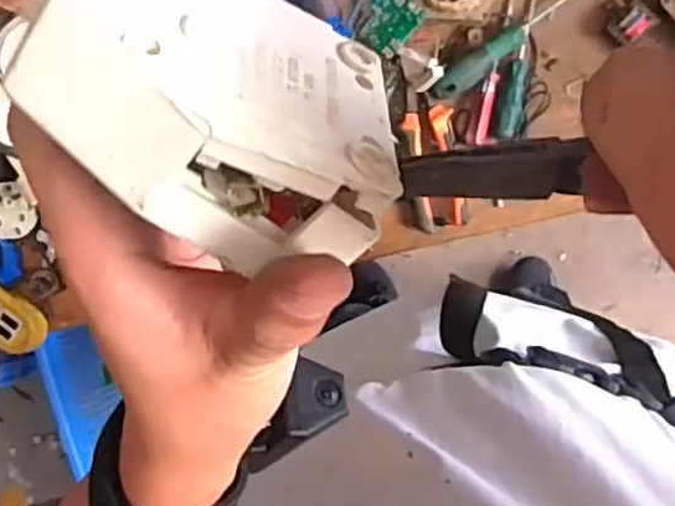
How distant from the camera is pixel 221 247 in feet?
0.551

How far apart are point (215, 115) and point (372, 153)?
41 mm

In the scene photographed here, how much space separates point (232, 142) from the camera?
15.2 centimetres

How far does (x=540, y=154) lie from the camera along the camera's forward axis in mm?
168

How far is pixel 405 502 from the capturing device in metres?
0.362

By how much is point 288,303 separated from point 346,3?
718 mm

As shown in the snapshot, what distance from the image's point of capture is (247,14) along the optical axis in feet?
0.599

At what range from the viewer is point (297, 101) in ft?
0.570

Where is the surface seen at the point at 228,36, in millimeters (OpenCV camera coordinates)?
(-26, -52, 172)

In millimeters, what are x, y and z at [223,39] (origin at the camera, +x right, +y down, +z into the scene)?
(-27, -51, 170)

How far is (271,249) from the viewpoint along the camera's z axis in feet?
0.568

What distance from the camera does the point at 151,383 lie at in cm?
20.2

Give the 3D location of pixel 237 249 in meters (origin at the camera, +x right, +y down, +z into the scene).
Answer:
(-0.024, -0.001, 0.169)

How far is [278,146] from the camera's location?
15.7 centimetres
